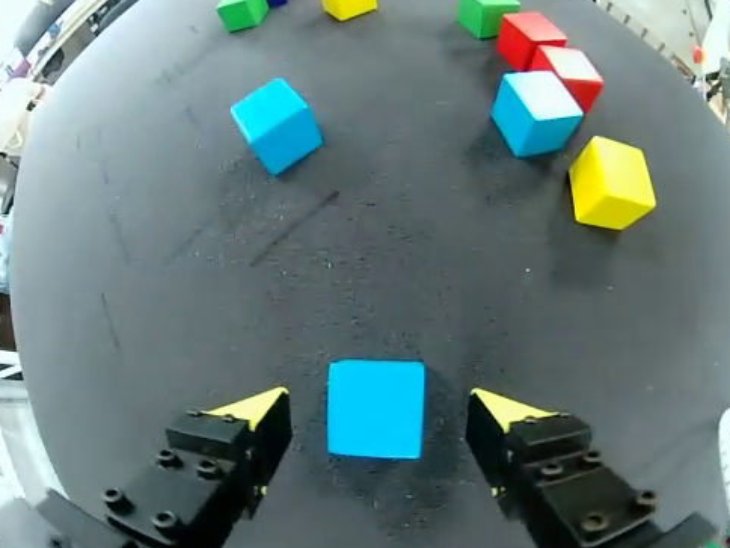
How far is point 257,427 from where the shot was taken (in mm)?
87

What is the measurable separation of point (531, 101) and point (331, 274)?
0.383 ft

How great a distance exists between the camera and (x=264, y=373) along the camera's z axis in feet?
0.421

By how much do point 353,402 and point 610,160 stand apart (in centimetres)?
13.9

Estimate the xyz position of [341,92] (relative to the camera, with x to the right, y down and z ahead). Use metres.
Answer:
(-0.014, -0.102, 0.159)

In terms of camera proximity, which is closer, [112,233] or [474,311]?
[474,311]

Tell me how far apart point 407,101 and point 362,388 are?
0.466ft

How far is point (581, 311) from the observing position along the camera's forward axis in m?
0.116

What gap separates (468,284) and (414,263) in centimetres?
2.4

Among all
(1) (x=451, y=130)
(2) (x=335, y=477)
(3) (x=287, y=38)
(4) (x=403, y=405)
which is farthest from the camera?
(3) (x=287, y=38)

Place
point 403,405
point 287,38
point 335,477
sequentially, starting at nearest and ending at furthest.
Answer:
point 403,405 → point 335,477 → point 287,38

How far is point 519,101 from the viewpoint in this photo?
11.2 centimetres

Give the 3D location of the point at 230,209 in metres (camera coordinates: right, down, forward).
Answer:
(-0.069, -0.033, 0.150)

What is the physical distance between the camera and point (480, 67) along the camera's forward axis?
0.503 ft

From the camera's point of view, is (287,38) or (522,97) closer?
(522,97)

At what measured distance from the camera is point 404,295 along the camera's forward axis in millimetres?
129

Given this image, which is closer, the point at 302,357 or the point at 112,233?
the point at 302,357

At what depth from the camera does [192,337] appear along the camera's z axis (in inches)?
5.39

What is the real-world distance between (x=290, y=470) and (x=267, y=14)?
32.3 centimetres

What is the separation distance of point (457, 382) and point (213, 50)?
291 mm

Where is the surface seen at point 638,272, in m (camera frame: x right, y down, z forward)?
(0.136, -0.001, 0.115)

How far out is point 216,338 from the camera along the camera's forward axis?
0.443ft

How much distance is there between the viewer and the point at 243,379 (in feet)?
0.423
